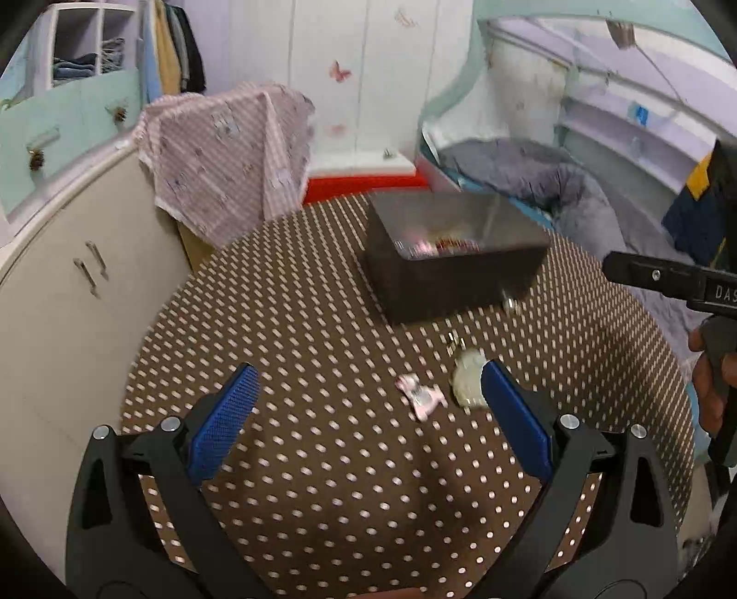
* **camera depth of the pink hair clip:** 173 mm
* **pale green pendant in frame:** yes
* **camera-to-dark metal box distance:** 192 mm
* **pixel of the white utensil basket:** not in this picture
